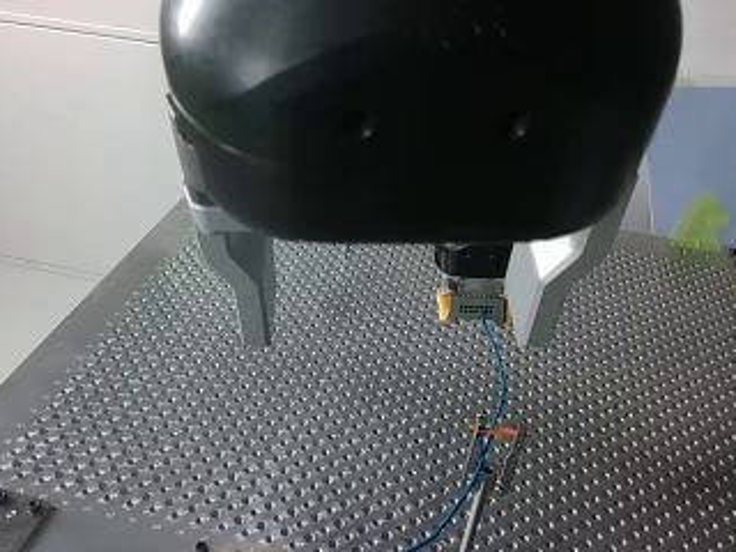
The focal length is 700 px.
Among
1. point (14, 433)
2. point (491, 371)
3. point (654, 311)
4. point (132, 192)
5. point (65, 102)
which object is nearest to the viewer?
point (14, 433)

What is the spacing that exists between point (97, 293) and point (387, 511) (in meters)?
0.431

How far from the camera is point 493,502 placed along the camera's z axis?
0.604m

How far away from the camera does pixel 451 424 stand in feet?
2.230

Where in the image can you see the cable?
(504, 389)

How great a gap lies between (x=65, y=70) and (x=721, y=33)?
139.6 cm

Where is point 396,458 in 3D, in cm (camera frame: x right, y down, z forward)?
(2.6, 16.7, 63.5)

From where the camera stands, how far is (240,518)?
564 millimetres

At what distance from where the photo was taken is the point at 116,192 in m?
1.785

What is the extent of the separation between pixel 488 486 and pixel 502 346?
1.018 ft

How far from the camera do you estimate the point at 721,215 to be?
1017 mm

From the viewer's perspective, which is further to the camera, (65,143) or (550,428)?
(65,143)

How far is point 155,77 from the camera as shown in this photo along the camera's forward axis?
5.197ft

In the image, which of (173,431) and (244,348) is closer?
(173,431)

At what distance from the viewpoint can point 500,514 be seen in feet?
1.953

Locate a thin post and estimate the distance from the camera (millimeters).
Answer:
[479,502], 493 millimeters

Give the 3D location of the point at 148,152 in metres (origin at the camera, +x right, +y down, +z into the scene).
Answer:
(-0.535, -0.300, 1.697)

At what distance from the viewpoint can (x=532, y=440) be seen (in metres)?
0.673

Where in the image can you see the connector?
[472,307]

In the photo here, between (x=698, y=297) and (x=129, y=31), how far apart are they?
49.87 inches
